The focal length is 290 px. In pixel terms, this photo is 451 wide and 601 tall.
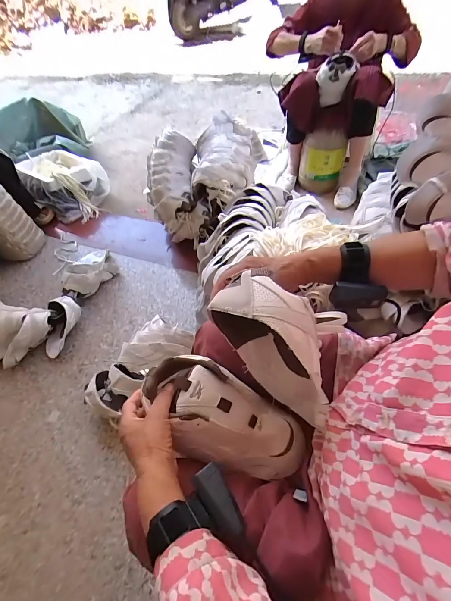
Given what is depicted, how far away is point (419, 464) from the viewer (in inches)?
7.68

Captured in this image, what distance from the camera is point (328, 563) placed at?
29.9cm

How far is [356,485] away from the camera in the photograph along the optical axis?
256mm

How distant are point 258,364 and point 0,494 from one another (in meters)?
0.82

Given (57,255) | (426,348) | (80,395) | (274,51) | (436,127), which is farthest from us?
(274,51)

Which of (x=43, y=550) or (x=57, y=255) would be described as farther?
(x=57, y=255)

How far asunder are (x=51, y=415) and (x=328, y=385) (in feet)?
2.73

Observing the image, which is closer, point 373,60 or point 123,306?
point 123,306

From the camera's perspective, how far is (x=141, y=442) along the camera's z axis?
0.34 meters

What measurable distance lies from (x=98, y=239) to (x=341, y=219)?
1.15 m

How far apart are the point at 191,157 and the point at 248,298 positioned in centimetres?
95.0

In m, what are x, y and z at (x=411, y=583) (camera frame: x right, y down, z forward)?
(0.116, 0.177, 0.182)

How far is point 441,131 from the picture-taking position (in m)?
0.54

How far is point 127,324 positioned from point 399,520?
37.30 inches

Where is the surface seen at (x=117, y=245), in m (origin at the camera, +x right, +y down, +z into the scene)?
(-0.482, -0.246, 1.296)

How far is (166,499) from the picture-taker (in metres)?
0.29

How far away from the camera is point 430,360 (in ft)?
0.79

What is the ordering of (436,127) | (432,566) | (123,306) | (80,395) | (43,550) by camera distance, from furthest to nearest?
(123,306), (80,395), (43,550), (436,127), (432,566)

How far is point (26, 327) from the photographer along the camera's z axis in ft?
3.02

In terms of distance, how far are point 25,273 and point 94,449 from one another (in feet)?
2.64

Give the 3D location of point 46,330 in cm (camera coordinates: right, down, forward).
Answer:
(-58.7, 9.7, 95.6)

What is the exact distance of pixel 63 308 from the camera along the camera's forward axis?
39.23 inches

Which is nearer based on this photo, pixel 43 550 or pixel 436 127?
pixel 436 127
